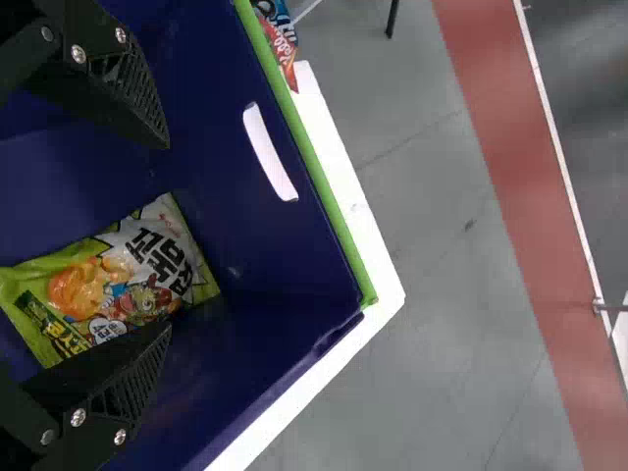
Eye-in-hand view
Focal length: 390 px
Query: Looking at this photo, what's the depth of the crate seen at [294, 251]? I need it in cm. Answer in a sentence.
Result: The depth of the crate seen at [294, 251] is 45.5 cm.
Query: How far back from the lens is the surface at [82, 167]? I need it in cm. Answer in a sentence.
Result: The surface at [82, 167] has a depth from the camera of 52.6 cm.
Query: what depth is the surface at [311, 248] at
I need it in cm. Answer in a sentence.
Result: From where the picture was taken, the surface at [311, 248] is about 43.1 cm away.
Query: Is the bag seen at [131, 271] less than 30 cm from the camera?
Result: No.
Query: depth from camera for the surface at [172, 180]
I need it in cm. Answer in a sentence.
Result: From the lens, the surface at [172, 180] is about 56.8 cm away.
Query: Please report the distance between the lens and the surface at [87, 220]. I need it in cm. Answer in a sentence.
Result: The surface at [87, 220] is at a depth of 52.2 cm.
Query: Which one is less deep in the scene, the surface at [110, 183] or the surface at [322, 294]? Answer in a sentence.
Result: Looking at the surface at [110, 183] and the surface at [322, 294], what sits nearer the lens is the surface at [322, 294].
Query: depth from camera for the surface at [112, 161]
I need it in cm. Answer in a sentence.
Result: The camera is separated from the surface at [112, 161] by 55.1 cm.
